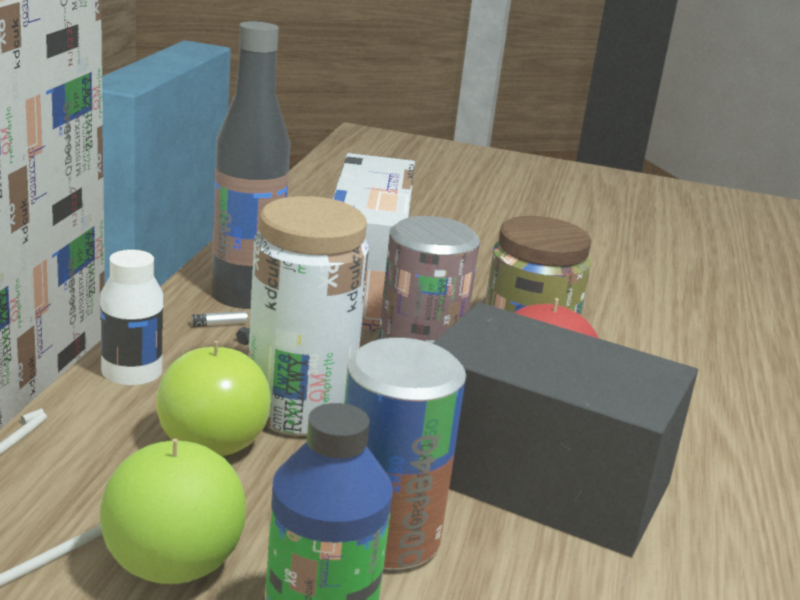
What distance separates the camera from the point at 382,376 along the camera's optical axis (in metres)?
0.584

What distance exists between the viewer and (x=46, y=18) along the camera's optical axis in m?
1.342

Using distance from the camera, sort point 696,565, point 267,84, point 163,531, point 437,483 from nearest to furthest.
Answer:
point 163,531 → point 437,483 → point 696,565 → point 267,84

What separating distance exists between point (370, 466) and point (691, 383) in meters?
0.253

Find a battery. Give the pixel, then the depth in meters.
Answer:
[218,319], 0.873 meters

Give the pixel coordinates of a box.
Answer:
(565,425)

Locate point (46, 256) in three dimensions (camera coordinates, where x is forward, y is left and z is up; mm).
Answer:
(1457, 476, 59)

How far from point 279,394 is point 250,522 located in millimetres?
102

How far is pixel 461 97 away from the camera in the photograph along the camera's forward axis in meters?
3.717

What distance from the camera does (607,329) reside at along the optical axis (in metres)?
0.950

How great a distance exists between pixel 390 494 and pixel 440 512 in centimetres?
9.0

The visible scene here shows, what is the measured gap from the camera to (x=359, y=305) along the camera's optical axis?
72.2 cm

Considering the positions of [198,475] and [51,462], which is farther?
[51,462]

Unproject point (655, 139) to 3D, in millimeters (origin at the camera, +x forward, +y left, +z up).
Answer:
(4338, -1025, 644)

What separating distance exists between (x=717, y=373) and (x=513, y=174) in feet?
1.602

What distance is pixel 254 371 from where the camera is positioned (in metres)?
0.699

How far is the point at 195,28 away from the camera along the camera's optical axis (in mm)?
3648

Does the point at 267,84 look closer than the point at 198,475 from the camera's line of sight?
No

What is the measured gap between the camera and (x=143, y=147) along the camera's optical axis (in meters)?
1.857
